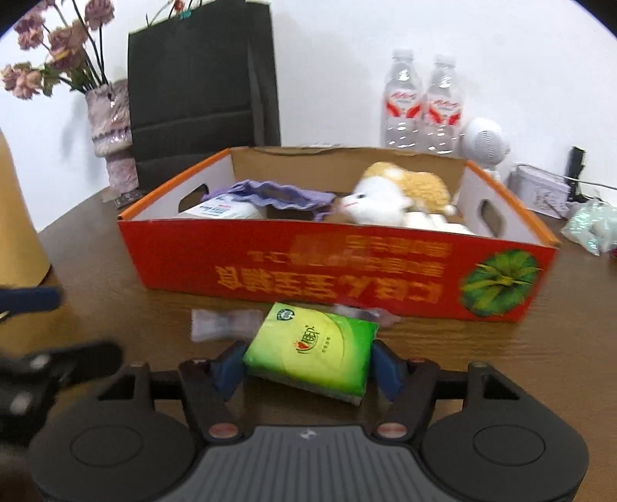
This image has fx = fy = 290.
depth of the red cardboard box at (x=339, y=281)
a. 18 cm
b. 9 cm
a.
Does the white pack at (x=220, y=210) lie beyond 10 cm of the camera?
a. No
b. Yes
b.
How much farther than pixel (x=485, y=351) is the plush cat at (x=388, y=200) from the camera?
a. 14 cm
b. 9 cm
b.
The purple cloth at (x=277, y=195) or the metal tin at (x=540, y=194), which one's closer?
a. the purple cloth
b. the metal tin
a.
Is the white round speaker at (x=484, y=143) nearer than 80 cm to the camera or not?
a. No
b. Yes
b.
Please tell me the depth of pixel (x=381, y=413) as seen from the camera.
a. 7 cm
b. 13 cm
b.
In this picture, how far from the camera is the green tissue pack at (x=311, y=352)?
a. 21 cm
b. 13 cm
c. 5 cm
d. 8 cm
b.
